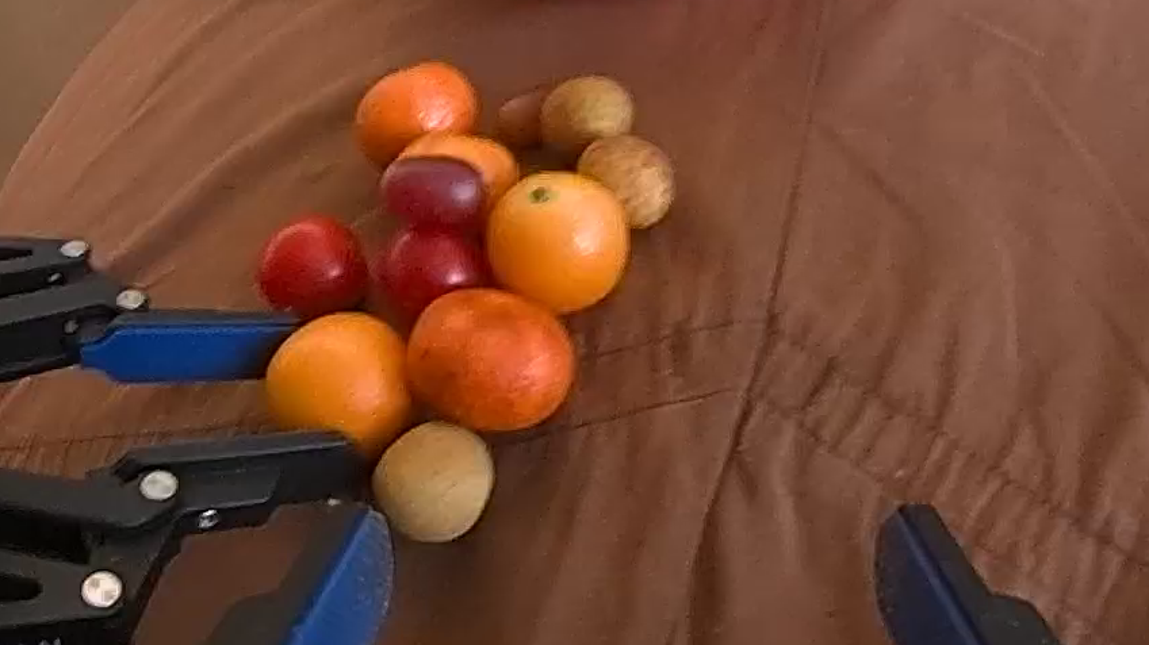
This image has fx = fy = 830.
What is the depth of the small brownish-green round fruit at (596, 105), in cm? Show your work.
Actual size ≈ 2.8 cm
Edges: (541, 134), (627, 90)
Size in pixels = sqrt((627 - 541)^2 + (134 - 90)^2) = 97 px
Distance = focal length * actual size / size in pixels = 830 * 2.8 / 97 = 24.0 cm
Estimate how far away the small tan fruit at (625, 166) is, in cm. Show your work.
Actual size ≈ 2.7 cm
Edges: (600, 140), (667, 210)
Size in pixels = sqrt((667 - 600)^2 + (210 - 140)^2) = 97 px
Distance = focal length * actual size / size in pixels = 830 * 2.7 / 97 = 23.1 cm
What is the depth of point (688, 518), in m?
0.17
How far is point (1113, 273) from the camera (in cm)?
18.7
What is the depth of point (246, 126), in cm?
30.6
